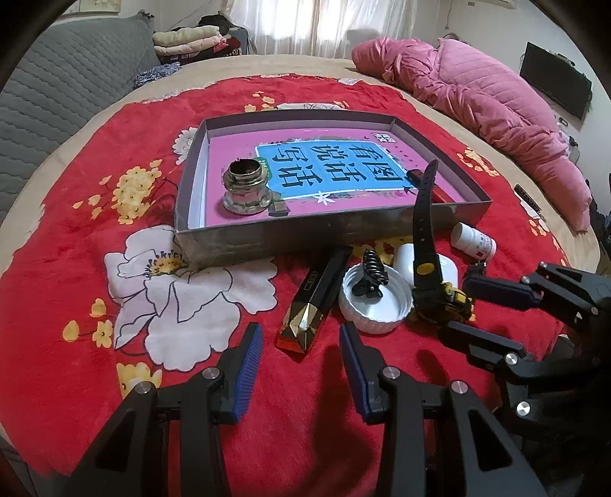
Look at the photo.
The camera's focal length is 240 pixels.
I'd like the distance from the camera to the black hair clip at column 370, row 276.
approximately 14.8 cm

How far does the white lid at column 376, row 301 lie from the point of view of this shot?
approximately 15.5 cm

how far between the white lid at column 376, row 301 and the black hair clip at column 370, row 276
approximately 2.0 cm

